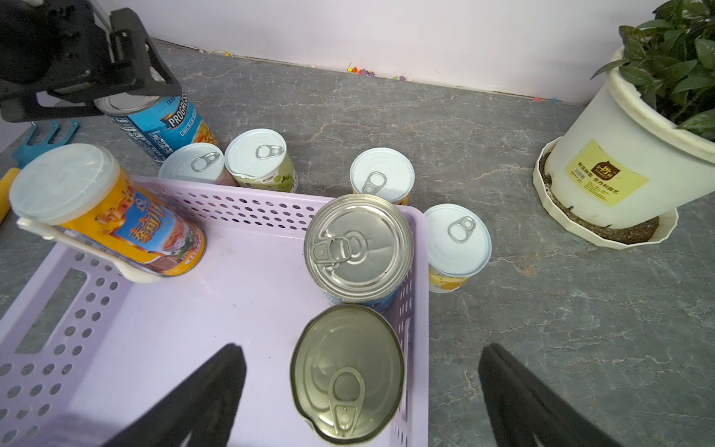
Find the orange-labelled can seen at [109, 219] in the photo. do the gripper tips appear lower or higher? lower
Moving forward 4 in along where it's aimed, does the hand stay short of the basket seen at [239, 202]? yep
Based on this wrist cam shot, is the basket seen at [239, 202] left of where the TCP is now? yep
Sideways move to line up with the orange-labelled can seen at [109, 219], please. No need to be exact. 20 cm left
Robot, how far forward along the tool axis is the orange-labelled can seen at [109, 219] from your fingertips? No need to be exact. ~11 cm
